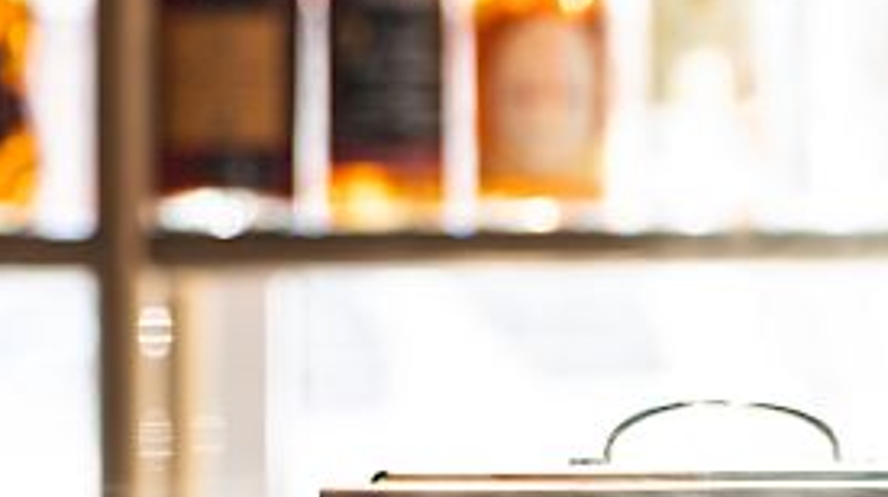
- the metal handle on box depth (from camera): 1.56m
